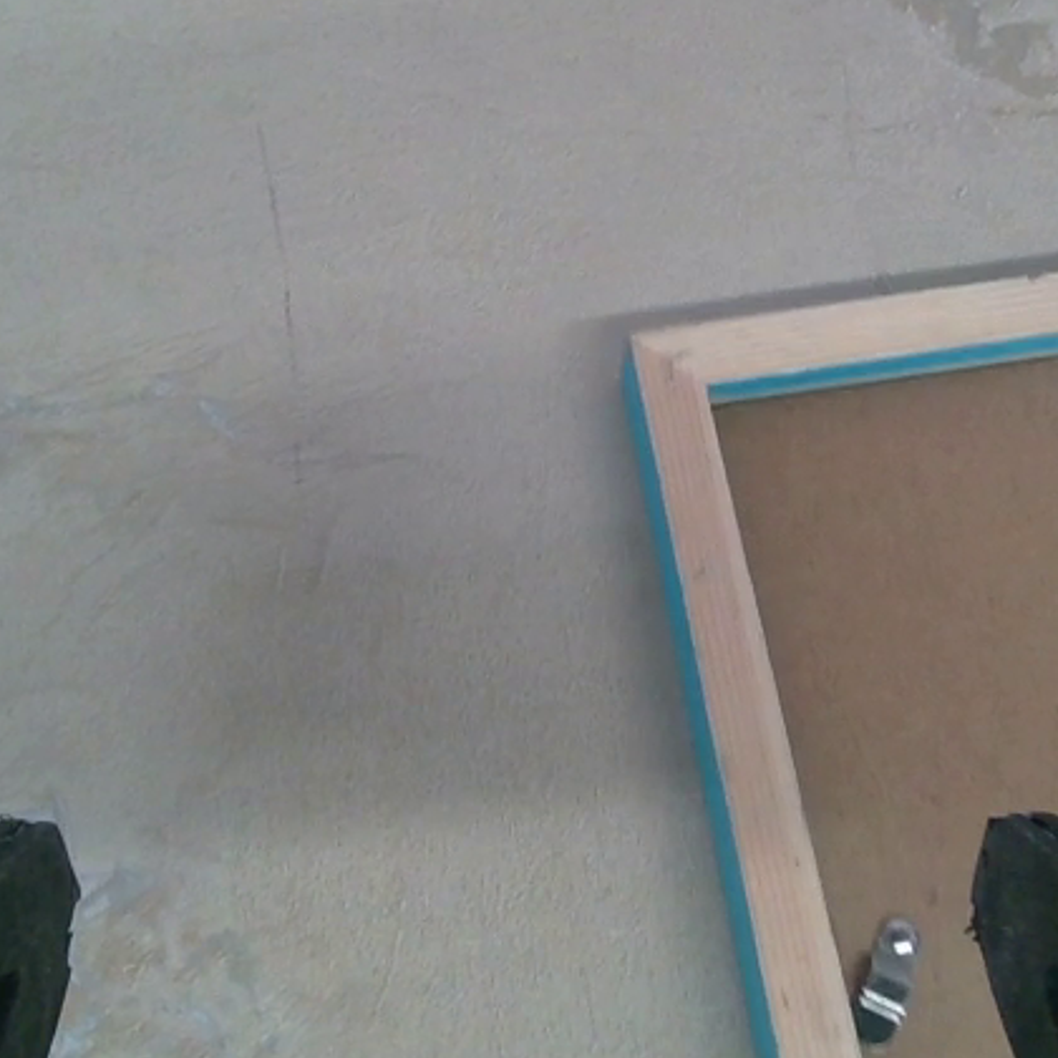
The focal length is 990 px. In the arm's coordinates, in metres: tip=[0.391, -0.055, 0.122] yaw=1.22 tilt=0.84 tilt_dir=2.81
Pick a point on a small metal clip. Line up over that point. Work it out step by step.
Small metal clip: pixel (887, 988)
Where the gripper would land: (536, 904)
Offset right in the picture ≈ 0.067 m
Offset up in the picture ≈ -0.016 m
Picture right, in the arm's axes = (cos(yaw), sin(yaw)) = (cos(1.22), sin(1.22)) = (0.344, 0.939)
Picture up, in the arm's axes = (-sin(yaw), cos(yaw)) = (-0.939, 0.344)
Move = offset right × picture right + offset up × picture up = 0.067 × (0.344, 0.939) + (-0.016) × (-0.939, 0.344) = (0.038, 0.057) m
Goal = tip + move = (0.391, -0.055) + (0.038, 0.057) = (0.429, 0.002) m
Length of the move = √(0.038² + 0.057²) = 0.069 m
Lined up before moving (within 0.02 m)? 0.069 ≥ 0.02, so no
